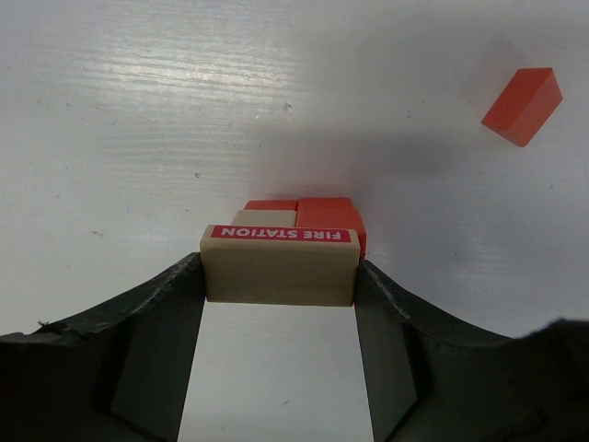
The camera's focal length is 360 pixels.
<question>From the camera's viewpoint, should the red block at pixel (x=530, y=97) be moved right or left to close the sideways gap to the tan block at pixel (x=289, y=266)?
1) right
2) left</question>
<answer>2</answer>
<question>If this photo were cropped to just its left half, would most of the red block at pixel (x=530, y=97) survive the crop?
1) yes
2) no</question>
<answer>2</answer>
